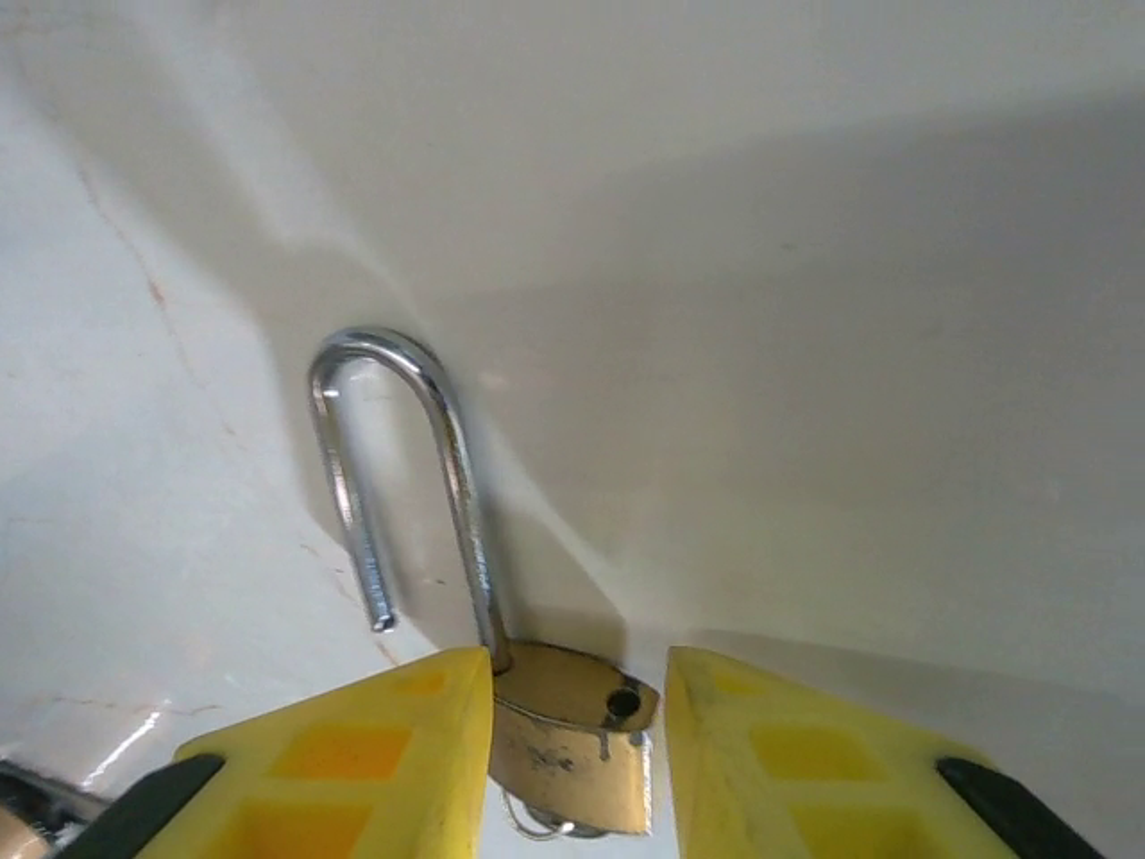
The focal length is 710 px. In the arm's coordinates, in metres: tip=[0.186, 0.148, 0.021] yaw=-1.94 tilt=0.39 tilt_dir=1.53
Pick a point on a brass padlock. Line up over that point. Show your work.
Brass padlock: pixel (569, 714)
Going straight down, the gripper lands at: (607, 617)
Error right in the image ≈ -0.001 m
Error up in the image ≈ -0.009 m
Image right, in the arm's axes = (cos(yaw), sin(yaw)) = (cos(-1.94), sin(-1.94)) = (-0.361, -0.933)
Image up, in the arm's axes = (-sin(yaw), cos(yaw)) = (0.933, -0.361)
Move = error right · image right + error up · image up = -0.001 · (-0.361, -0.933) + (-0.009) · (0.933, -0.361) = (-0.008, 0.004) m
New position = tip + move = (0.186, 0.148) + (-0.008, 0.004) = (0.178, 0.152) m
Distance to move = √((-0.008)² + 0.004²) = 0.009 m
Already lined up (within 0.02 m)? 0.009 < 0.02, so yes
